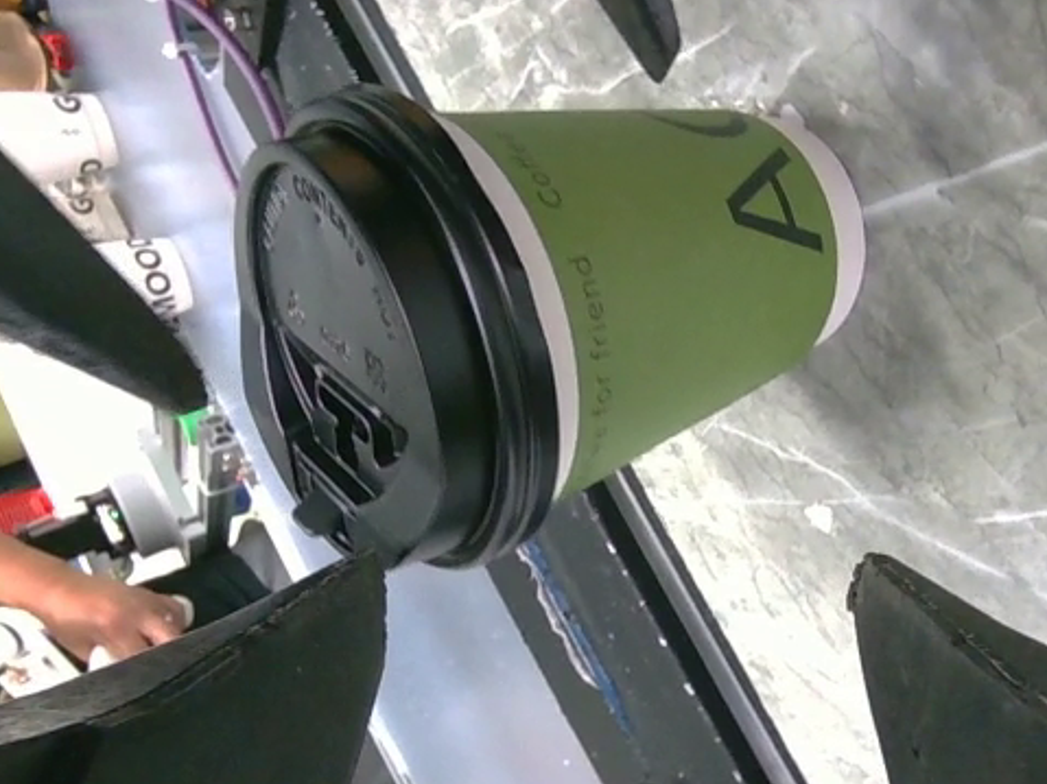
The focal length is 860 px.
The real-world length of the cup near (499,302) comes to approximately 12.1 cm.
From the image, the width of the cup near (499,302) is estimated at 7.7 cm.
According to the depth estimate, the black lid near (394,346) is 13.0 cm from the camera.
